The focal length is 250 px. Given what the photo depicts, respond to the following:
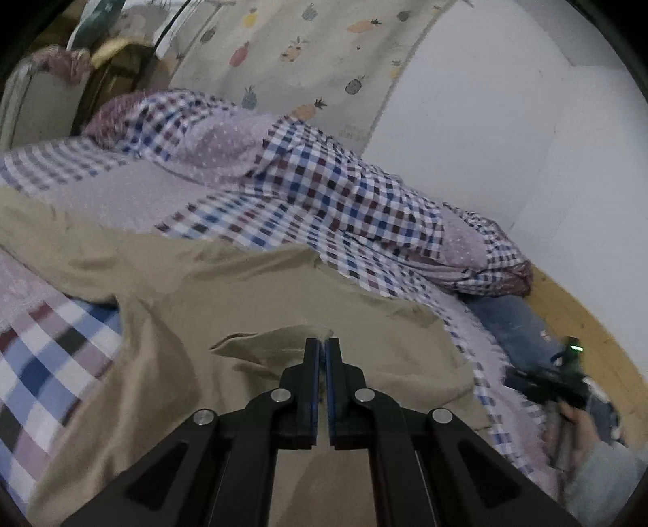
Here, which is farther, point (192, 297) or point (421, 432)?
point (192, 297)

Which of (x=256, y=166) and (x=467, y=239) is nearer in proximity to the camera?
(x=256, y=166)

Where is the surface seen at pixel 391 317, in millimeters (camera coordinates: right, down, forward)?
(129, 65, 424)

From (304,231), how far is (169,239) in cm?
36.0

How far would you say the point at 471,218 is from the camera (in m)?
0.97

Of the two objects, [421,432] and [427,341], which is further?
[427,341]

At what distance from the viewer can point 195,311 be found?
8.63 inches

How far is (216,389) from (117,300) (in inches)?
4.43

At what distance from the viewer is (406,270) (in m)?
0.77

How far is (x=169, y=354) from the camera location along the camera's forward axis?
167mm

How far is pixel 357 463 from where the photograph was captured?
166mm

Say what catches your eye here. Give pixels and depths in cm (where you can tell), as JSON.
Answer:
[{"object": "checked bedcover", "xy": [60, 357]}, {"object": "pineapple-print curtain", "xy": [307, 48]}, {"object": "beige garment", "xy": [227, 283], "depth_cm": 28.4}]

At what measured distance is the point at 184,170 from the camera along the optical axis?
53.5 cm

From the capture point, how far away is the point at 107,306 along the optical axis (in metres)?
0.16

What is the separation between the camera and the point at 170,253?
0.28 m

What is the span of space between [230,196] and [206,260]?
306 millimetres

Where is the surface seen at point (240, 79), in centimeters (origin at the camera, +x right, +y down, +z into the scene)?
(-35.8, -93.1, 83.2)

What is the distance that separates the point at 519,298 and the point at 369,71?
1281 millimetres
